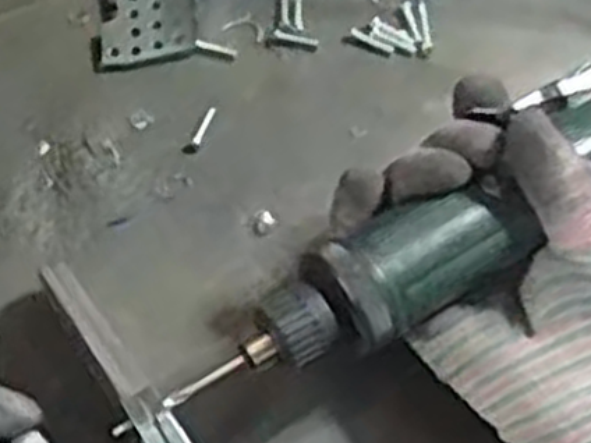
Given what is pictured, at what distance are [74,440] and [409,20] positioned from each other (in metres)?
0.260

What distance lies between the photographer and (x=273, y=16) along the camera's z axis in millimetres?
533

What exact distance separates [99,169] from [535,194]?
0.625 ft

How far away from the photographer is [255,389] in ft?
1.413

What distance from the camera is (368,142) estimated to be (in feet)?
1.646

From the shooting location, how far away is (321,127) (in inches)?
19.79

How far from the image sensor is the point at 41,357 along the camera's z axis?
43.8 centimetres

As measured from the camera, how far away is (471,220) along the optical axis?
395 millimetres

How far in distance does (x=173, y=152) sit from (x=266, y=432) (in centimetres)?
13.6

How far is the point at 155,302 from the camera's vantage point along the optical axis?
1.498 feet

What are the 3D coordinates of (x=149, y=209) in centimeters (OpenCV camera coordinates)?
(-6.5, -0.5, 47.4)

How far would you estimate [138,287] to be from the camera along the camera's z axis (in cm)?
45.9

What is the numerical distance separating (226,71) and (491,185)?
0.159m

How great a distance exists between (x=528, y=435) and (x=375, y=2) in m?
0.234

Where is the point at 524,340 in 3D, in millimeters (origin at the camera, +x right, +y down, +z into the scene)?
(81, 43, 405)

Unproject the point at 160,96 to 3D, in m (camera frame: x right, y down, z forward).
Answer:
(-0.063, -0.058, 0.499)

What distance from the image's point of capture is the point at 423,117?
51.1cm
